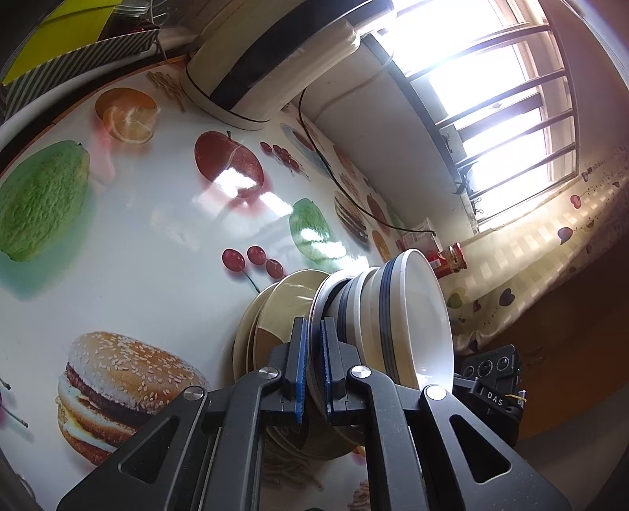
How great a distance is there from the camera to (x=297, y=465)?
5.48 inches

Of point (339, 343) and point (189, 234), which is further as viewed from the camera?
point (189, 234)

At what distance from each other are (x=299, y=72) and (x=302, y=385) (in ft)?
0.898

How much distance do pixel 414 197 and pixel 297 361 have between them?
2.127ft

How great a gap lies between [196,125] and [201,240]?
0.130 metres

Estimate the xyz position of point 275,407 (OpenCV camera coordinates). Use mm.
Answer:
(-12, 46, 67)

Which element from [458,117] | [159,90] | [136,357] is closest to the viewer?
[136,357]

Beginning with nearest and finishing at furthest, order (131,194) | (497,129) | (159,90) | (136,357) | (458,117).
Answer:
(136,357), (131,194), (159,90), (458,117), (497,129)

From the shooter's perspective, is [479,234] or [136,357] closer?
[136,357]

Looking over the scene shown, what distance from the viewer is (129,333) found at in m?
0.100

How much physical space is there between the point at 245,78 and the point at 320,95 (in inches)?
11.31

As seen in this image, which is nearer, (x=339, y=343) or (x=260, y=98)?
(x=339, y=343)

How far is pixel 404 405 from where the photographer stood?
0.214 ft

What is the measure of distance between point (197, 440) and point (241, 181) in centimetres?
21.4

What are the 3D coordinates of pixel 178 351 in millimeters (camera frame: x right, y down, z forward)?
(-79, 51, 120)

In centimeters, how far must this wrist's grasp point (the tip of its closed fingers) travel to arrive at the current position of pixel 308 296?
4.8

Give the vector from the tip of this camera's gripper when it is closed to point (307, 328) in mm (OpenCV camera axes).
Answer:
(-3, -3, -14)

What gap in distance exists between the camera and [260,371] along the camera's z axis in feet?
0.261

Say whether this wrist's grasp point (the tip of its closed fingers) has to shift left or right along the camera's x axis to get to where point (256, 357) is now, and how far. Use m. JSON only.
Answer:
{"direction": "left", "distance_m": 0.031}

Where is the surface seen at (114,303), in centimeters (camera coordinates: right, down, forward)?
(-11.0, 2.2, 9.9)

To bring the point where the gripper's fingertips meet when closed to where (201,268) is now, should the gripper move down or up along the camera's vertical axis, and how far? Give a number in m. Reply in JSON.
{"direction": "up", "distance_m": 0.032}

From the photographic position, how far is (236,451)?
0.146 ft

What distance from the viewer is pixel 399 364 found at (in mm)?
101

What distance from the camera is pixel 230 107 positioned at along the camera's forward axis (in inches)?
8.37

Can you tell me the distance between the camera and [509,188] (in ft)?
1.868

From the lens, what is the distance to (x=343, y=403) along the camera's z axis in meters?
0.068

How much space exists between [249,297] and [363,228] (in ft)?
0.935
